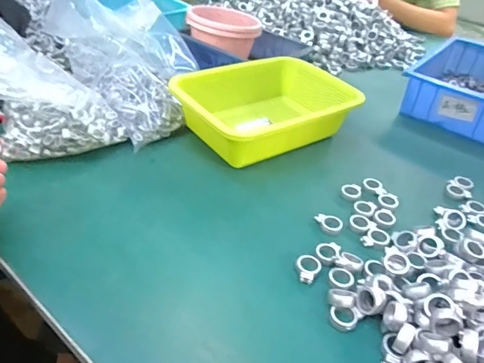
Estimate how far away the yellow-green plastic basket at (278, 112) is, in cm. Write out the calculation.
Endpoints: (188, 127), (363, 93)
True span ≈ 28.5 cm
Apparent span = √((363 - 188)² + (127 - 93)²) = 178 px
Focal length ≈ 410 px
Distance from the camera = focal length · true span / apparent span = 410 · 28.5 / 178 = 65.6 cm
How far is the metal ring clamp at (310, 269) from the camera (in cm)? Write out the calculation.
Endpoints: (308, 254), (308, 284)
True span ≈ 3.2 cm
Apparent span = 284 - 254 = 30 px
Distance from the camera = focal length · true span / apparent span = 410 · 3.2 / 30 = 43.7 cm
